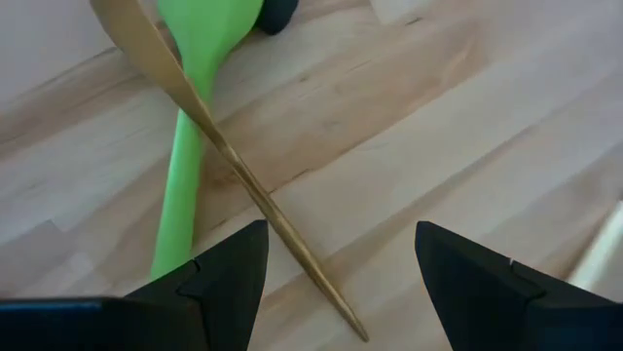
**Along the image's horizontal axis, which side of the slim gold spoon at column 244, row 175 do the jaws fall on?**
Right

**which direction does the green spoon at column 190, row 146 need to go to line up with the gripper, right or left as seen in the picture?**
Right

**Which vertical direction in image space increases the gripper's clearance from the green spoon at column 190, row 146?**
Down

